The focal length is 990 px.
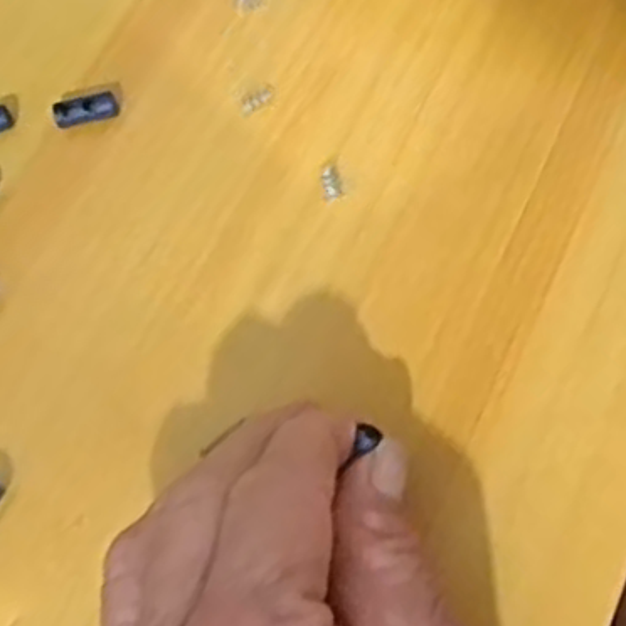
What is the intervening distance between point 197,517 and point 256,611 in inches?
1.26

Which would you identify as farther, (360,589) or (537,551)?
(537,551)

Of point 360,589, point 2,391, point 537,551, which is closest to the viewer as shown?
point 360,589

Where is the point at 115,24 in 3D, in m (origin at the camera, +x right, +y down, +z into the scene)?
(-0.063, -0.092, 0.314)

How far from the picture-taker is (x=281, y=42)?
11.94 inches

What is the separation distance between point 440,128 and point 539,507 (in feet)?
0.37

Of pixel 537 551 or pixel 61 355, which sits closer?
pixel 537 551

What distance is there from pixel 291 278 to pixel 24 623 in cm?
11.1

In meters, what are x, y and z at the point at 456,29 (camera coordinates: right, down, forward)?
(0.044, -0.088, 0.298)

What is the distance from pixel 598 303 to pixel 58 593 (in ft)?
0.53

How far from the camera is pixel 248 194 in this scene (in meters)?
0.29

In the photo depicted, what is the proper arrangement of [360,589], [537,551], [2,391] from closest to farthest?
[360,589] < [537,551] < [2,391]

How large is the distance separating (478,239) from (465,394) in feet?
0.15

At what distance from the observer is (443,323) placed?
27.1 centimetres

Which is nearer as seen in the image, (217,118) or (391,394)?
(391,394)

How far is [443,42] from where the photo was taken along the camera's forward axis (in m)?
0.30

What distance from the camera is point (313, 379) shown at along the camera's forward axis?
0.27 m

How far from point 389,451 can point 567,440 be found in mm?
52

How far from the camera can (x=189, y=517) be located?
0.21 meters

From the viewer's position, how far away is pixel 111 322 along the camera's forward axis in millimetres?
279

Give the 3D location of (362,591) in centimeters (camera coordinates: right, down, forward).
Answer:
(1.1, 5.8, 20.9)

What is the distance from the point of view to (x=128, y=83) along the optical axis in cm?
30.5

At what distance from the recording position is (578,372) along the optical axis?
0.861 ft
